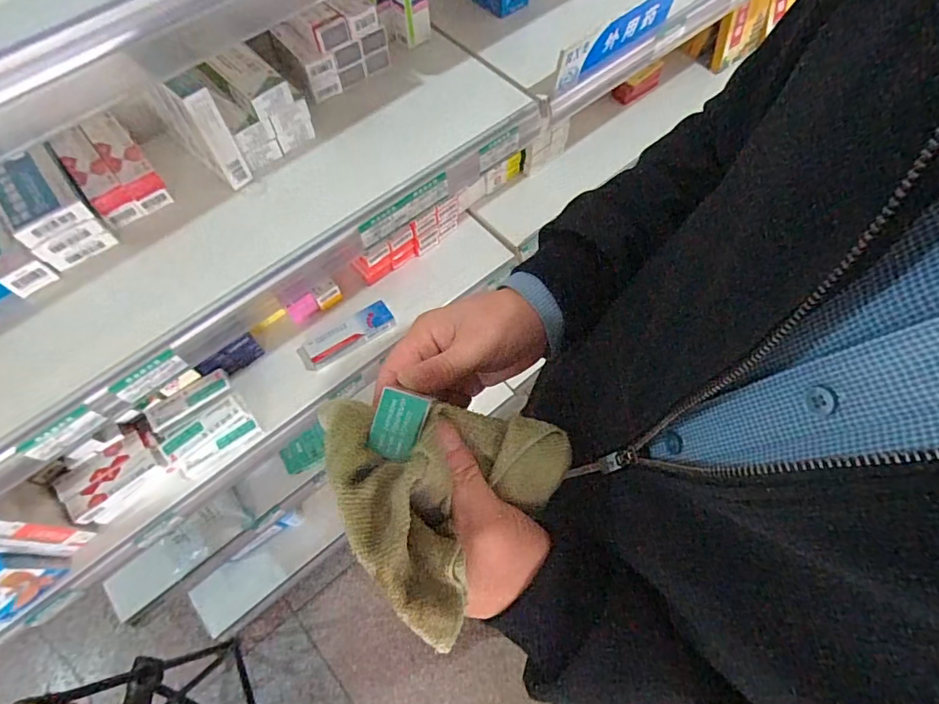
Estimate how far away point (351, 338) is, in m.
0.77
